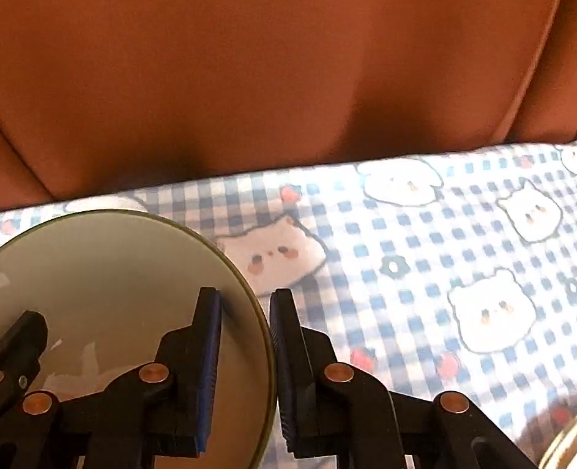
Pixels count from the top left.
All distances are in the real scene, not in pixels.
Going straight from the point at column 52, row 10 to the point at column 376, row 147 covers 37 centimeters.
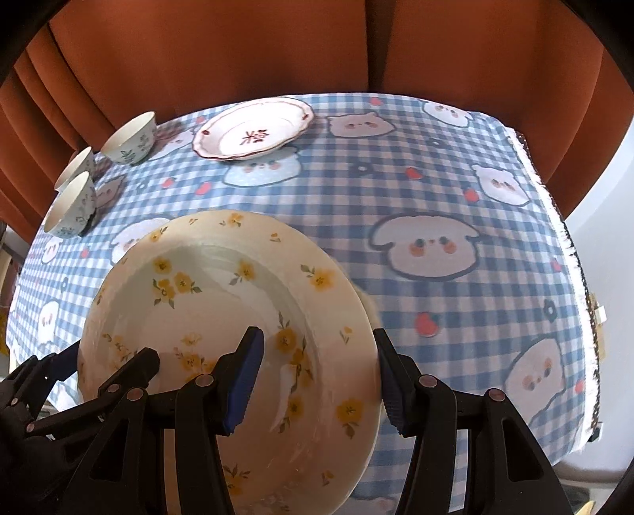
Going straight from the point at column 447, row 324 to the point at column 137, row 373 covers 23 centimeters.
